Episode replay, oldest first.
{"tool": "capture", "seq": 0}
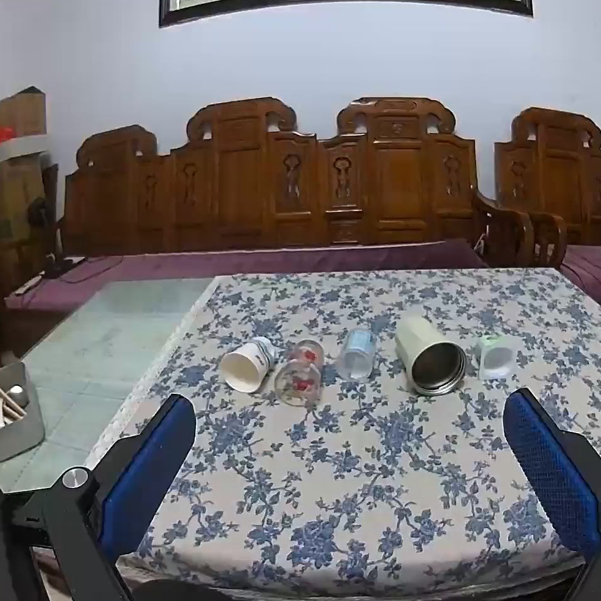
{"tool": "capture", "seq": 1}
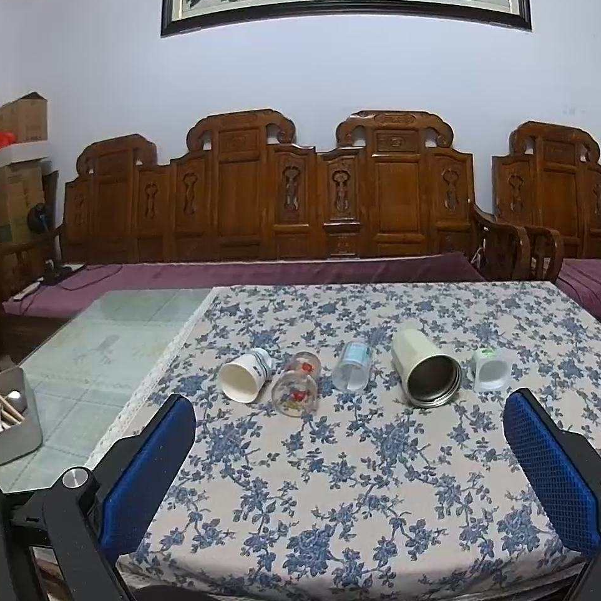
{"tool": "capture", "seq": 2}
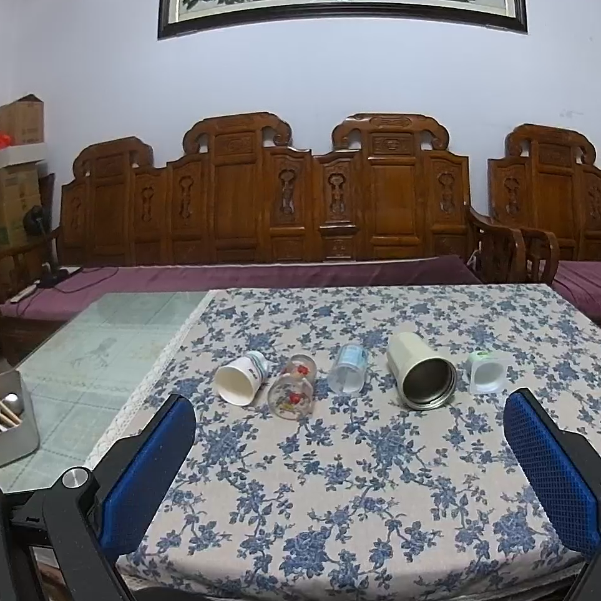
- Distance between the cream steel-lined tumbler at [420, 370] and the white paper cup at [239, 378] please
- 11.0 inches
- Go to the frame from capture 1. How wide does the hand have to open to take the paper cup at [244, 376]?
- 2.7 inches
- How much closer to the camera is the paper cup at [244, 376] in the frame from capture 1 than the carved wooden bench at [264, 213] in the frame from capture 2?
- 43.8 inches
